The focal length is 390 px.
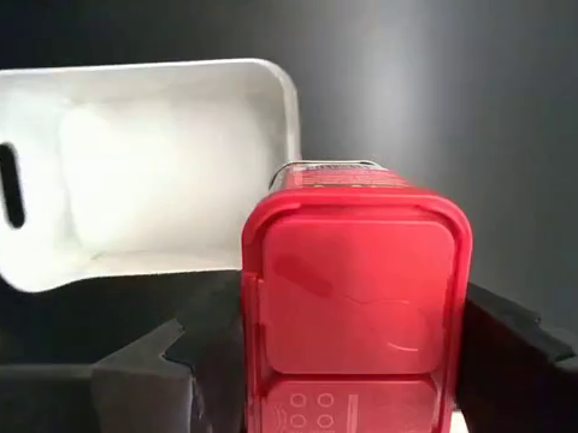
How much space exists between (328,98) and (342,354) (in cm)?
27.3

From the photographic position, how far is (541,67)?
1.028 ft

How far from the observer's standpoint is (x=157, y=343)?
0.065 m

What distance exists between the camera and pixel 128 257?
1.123 feet

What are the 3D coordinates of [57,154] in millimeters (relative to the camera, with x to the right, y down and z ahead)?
(-188, -50, 324)

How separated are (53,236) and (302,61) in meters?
0.249

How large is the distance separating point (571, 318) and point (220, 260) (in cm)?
32.2

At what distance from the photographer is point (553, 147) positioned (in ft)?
1.056

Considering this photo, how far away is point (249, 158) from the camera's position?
328 millimetres

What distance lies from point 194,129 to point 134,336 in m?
0.192

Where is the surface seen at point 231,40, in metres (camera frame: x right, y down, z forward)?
(-0.046, -0.143, 0.318)

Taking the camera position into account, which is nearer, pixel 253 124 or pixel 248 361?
pixel 248 361

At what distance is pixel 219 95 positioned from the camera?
31.6cm

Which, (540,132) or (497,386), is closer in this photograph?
(497,386)

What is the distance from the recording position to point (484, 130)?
0.322 meters

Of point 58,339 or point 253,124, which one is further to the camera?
point 58,339

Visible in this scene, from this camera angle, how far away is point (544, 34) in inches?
12.20
